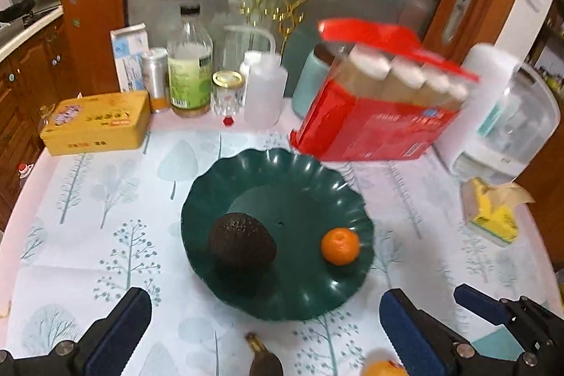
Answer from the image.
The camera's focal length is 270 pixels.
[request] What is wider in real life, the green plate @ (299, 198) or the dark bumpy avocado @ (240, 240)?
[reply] the green plate
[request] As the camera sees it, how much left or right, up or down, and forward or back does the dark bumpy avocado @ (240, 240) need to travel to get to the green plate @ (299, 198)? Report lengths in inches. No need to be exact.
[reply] right 3in, up 2in, forward 4in
